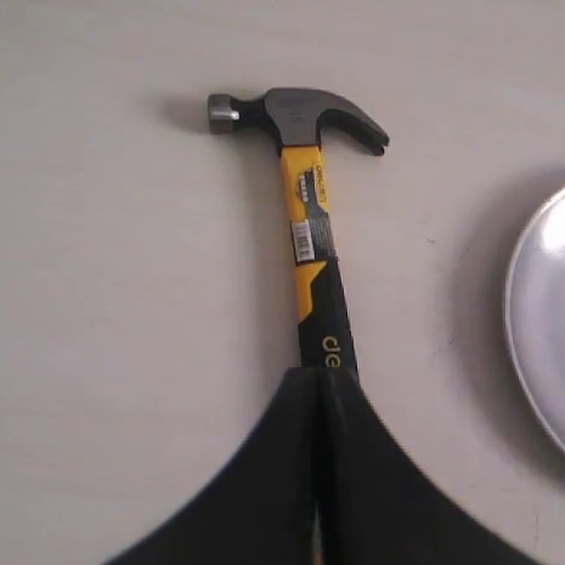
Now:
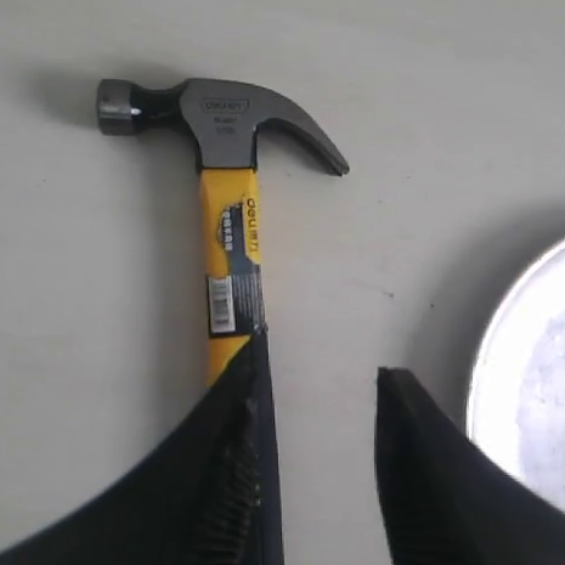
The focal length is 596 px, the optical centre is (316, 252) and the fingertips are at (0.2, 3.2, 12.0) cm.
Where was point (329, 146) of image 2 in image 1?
[373, 125]
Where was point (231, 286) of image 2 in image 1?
[309, 226]
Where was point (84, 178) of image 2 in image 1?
[198, 168]
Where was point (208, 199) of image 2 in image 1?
[288, 167]
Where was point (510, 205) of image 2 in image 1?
[516, 170]
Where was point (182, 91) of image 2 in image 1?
[266, 96]
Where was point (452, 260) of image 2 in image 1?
[477, 213]
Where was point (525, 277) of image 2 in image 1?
[534, 215]
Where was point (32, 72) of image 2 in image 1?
[158, 99]
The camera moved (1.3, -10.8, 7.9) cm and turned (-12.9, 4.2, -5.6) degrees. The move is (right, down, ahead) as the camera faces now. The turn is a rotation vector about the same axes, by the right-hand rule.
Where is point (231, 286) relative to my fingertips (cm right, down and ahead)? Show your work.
Same point in image 1: (309, 226)
Lens distortion: small
Without the rotation = (309, 226) rotated by (12.9, -4.2, 5.6) degrees = (273, 85)
Shift in y = 85 - 286 = -201 px
Pixels from centre = 85 - 252 = -167 px
Depth = (focal length × move down - pixels from centre × move ahead) / shift = (596 × (-10.8) - (-167) × 7.9) / (-201) = (-6436.8 - (-1319.3)) / (-201) = -5117.5 / (-201) = 25.5 cm
Right of the camera = (x - centre x) × depth / focal length = (231 - 316) × 25.5 / 596 = -3.6 cm
Down from the camera = (y - centre y) × depth / focal length = (286 - 252) × 25.5 / 596 = 1.5 cm
Offset = (right, down, depth) - fingertips = (-3.6, 1.5, 25.5) - (0.2, 3.2, 12.0) = (-3.8, -1.7, 13.5) cm
If I closed now, would that point be between the fingertips? no
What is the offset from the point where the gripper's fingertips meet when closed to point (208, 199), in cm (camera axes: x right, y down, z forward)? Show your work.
Same point in image 1: (288, 167)
Lens distortion: small
Without the rotation = (288, 167) rotated by (12.9, -4.2, 5.6) degrees = (257, 17)
Shift in y = 17 - 199 = -182 px
Pixels from centre = 17 - 252 = -235 px
Depth = (focal length × move down - pixels from centre × move ahead) / shift = (596 × (-10.8) - (-235) × 7.9) / (-182) = (-6436.8 - (-1856.5)) / (-182) = -4580.3 / (-182) = 25.2 cm
Right of the camera = (x - centre x) × depth / focal length = (208 - 316) × 25.2 / 596 = -4.6 cm
Down from the camera = (y - centre y) × depth / focal length = (199 - 252) × 25.2 / 596 = -2.2 cm
Offset = (right, down, depth) - fingertips = (-4.6, -2.2, 25.2) - (0.2, 3.2, 12.0) = (-4.8, -5.4, 13.2) cm
If I closed now, would that point be between the fingertips? no
